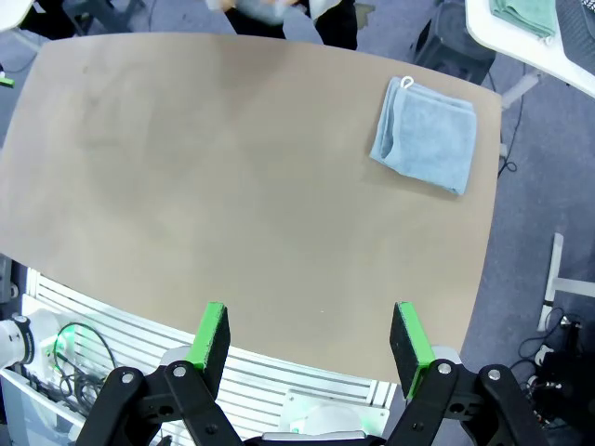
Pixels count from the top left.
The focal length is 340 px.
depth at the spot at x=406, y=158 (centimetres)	54.5
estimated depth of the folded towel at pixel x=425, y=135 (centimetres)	55.6
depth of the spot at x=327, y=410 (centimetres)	66.6
